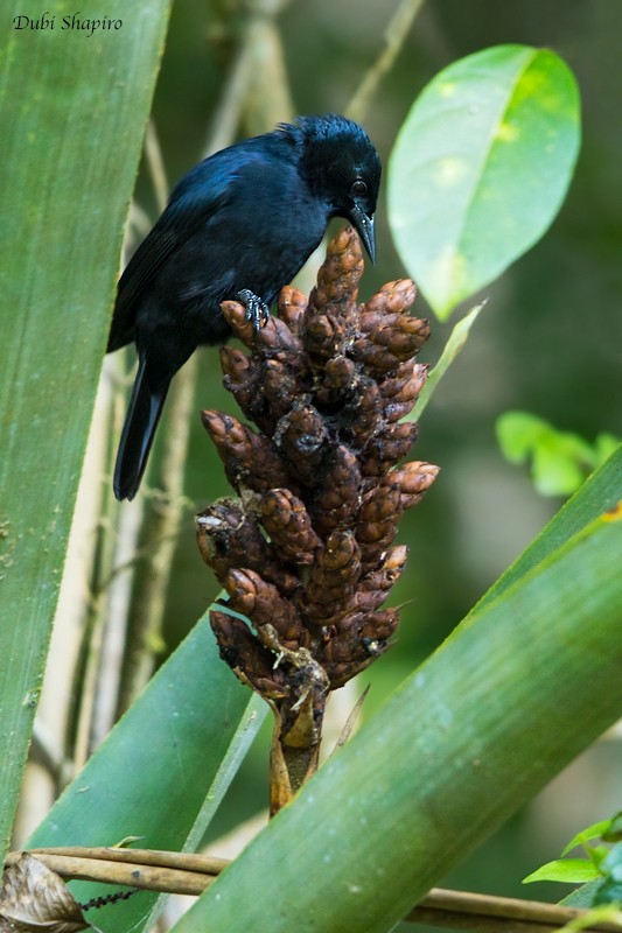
Q: Let's figure out how wide the small green leaf in background at pixel (482, 167) is. I need it in centimeters.
A: 6.8 centimeters
Q: Let me know the depth of the small green leaf in background at pixel (482, 167). I need it in centimeters.
A: 70.6 centimeters
Q: Work out how long the small green leaf in background at pixel (482, 167) is. I need it in centimeters.
A: 10.5 centimeters
